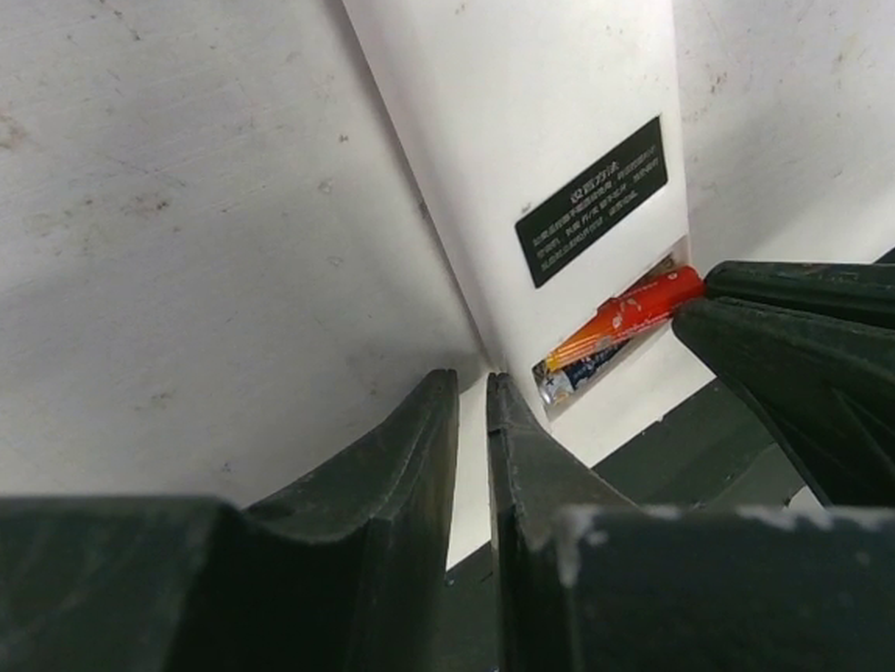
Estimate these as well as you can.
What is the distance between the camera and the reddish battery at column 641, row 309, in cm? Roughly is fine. 15 cm, roughly.
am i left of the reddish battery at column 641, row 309 Yes
